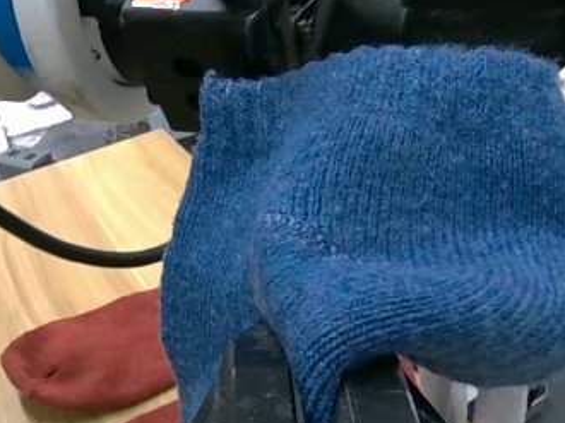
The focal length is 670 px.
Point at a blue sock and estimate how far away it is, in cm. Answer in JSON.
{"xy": [389, 199], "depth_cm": 8.8}
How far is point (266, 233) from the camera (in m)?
0.092
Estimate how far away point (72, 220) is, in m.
0.536
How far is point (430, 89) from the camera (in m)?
0.091
